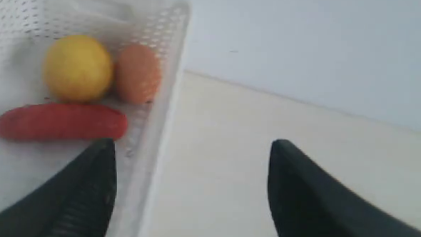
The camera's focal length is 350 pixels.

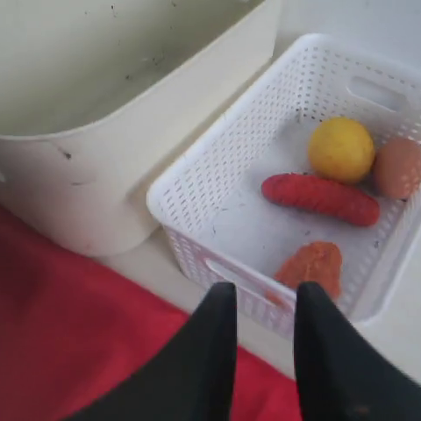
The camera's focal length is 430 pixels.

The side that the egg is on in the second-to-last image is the left.
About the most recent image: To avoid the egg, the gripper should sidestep left.
